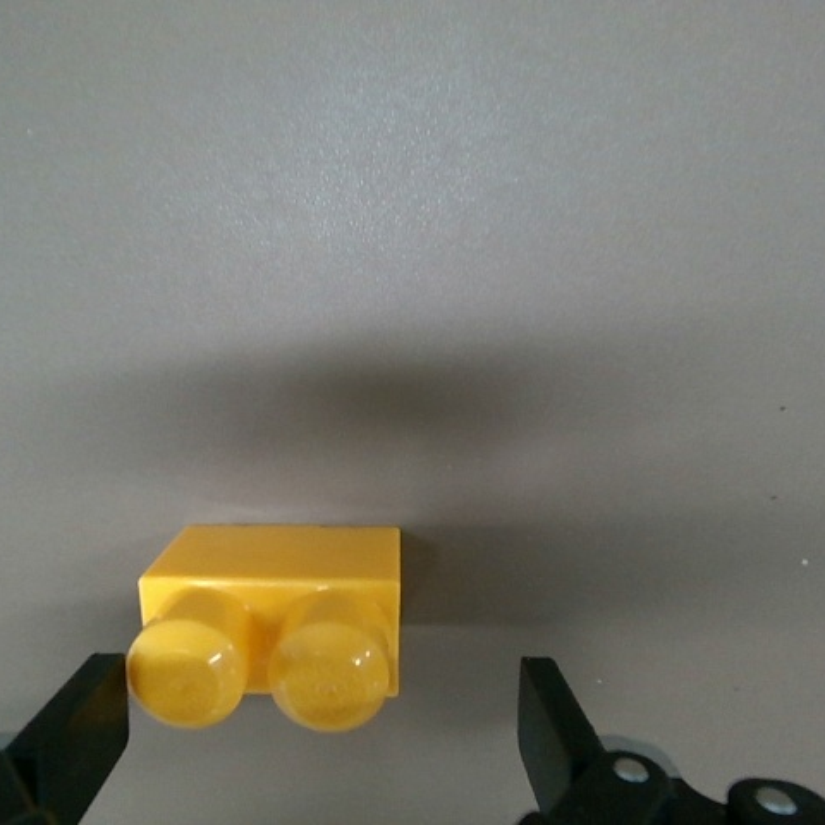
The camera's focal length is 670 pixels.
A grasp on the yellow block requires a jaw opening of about 6 cm.
